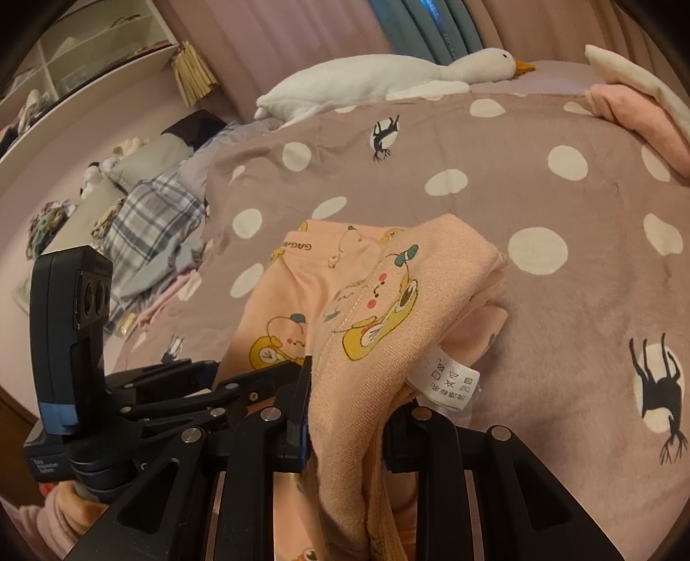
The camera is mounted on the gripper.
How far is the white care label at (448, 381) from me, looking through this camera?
8.5 cm or so.
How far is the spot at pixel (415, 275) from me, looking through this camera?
8.7 cm or so.
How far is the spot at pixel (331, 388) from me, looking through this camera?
8.0 cm or so.
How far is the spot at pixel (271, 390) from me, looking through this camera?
13.7 cm or so.
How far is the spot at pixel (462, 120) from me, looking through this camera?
34.1 cm or so.
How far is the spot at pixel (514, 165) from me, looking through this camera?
29.1 cm or so.
